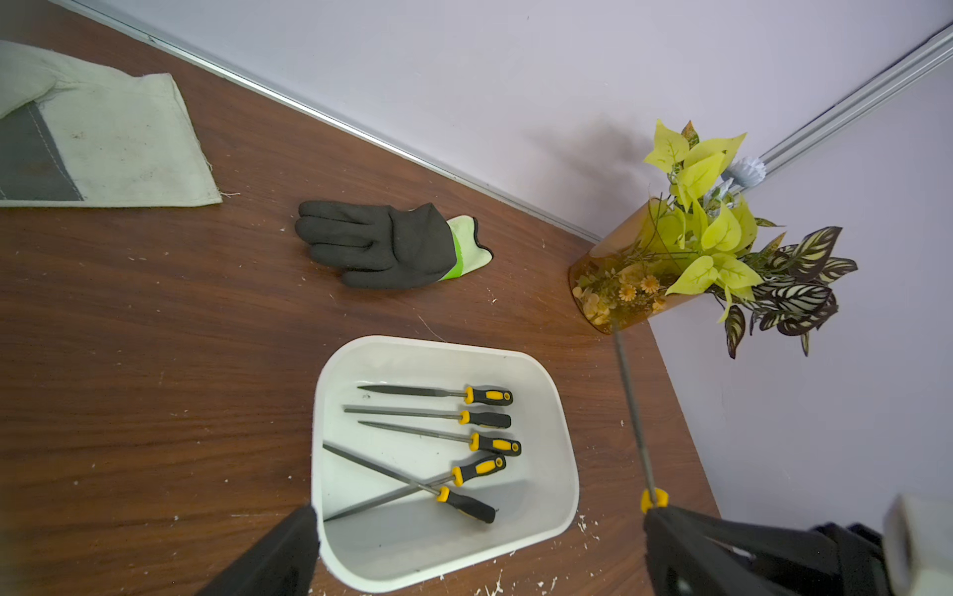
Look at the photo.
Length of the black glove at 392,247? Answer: 169 mm
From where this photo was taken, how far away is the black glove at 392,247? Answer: 384 mm
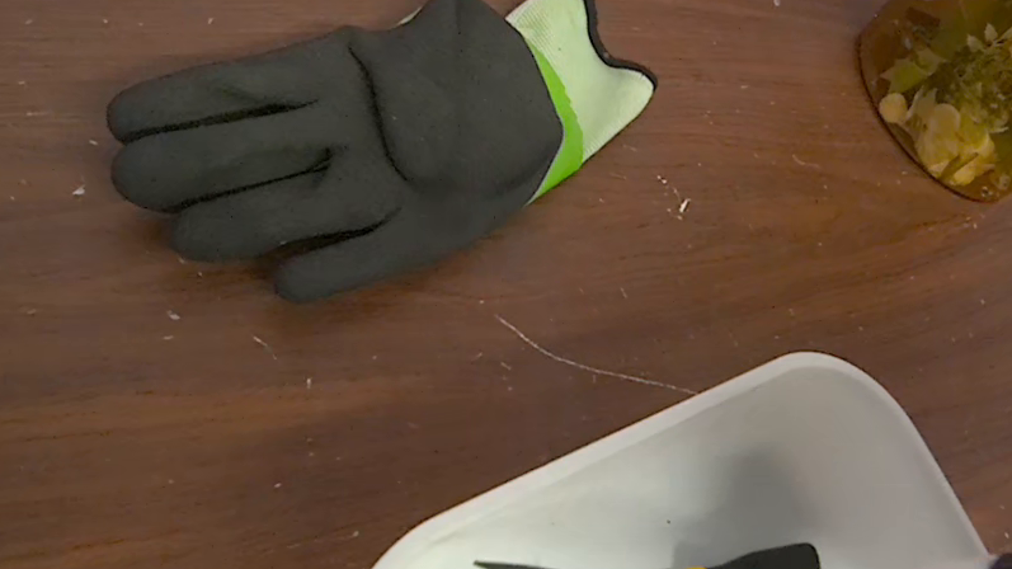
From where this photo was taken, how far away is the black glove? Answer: 331 mm
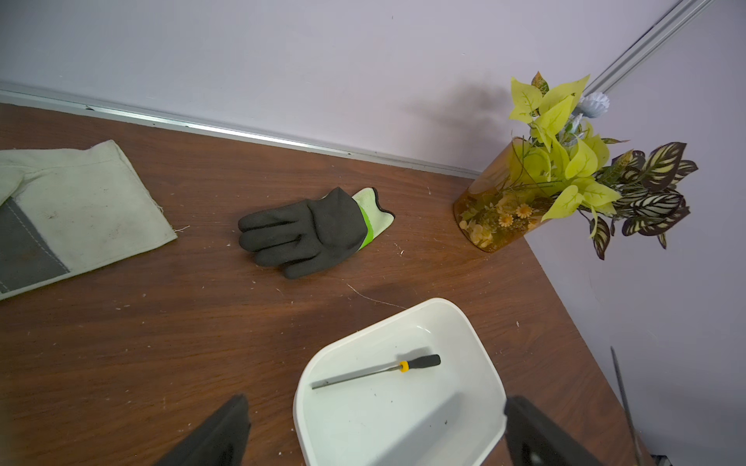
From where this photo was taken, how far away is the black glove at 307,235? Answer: 348 mm
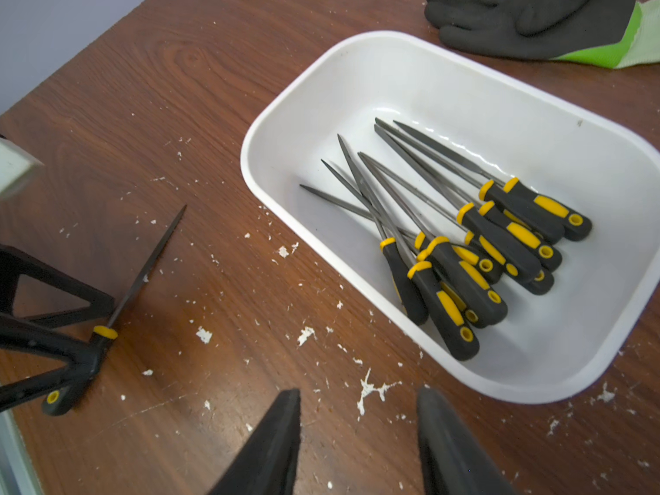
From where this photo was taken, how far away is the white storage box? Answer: 251 mm
